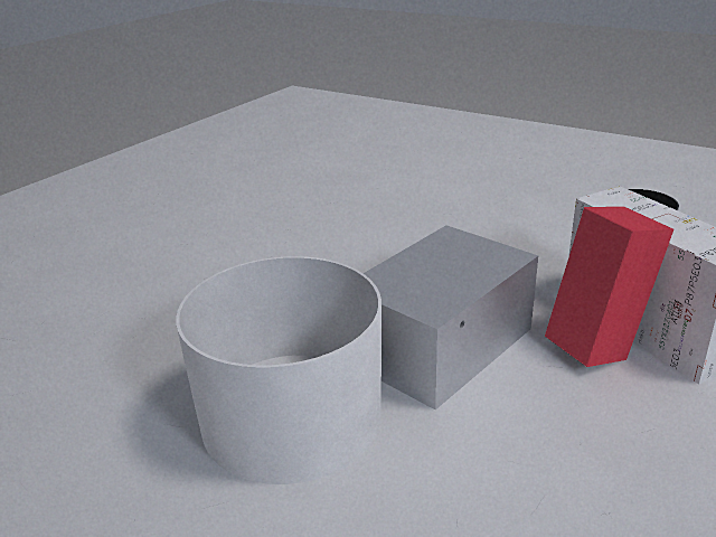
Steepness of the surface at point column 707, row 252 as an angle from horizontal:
0°
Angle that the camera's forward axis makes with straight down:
61°
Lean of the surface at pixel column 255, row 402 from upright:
1°
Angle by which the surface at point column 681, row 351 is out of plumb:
0°
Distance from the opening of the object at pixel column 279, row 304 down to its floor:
7 centimetres
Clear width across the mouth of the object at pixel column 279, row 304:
11 centimetres
